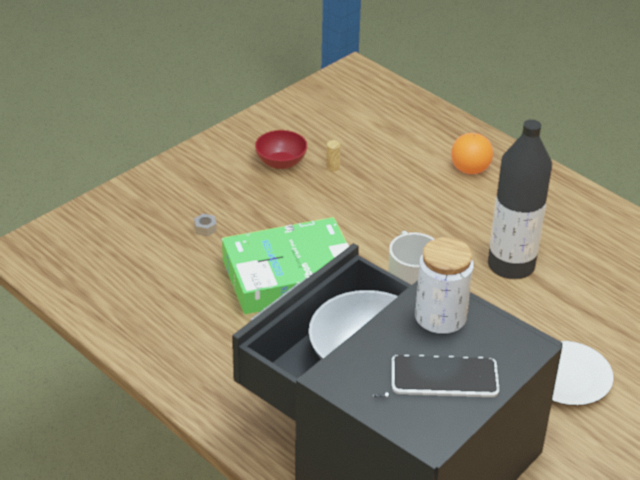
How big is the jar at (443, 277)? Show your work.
True size ≈ 14.1 cm
Endpoints: (437, 332), (449, 238)
Size in the image = √((449 - 437)² + (332 - 238)²) = 95 px
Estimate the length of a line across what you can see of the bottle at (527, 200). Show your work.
True size ≈ 8.6 cm
Endpoints: (496, 195), (545, 203)
Size in the image = √((545 - 496)² + (203 - 195)²) = 50 px
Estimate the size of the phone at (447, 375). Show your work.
True size ≈ 14.8 cm
Endpoints: (392, 374), (497, 377)
Size in the image = √((497 - 392)² + (377 - 374)²) = 105 px
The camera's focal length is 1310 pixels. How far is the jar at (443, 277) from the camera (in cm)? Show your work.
Distance = focal length · true size / size in the image = 1310 · 14.1 / 95 = 194.4 cm
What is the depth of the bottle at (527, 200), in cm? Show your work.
Distance = focal length · true size / size in the image = 1310 · 8.6 / 50 = 225.3 cm
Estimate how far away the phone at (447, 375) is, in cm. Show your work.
Distance = focal length · true size / size in the image = 1310 · 14.8 / 105 = 184.6 cm
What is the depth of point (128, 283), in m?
2.347
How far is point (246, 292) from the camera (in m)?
2.258
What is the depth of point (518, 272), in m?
2.363
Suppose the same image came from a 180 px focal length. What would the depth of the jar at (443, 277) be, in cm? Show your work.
Distance = focal length · true size / size in the image = 180 · 14.1 / 95 = 26.7 cm
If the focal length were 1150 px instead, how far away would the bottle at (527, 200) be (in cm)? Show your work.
Distance = focal length · true size / size in the image = 1150 · 8.6 / 50 = 197.8 cm
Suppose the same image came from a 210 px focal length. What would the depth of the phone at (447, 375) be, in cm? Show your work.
Distance = focal length · true size / size in the image = 210 · 14.8 / 105 = 29.6 cm
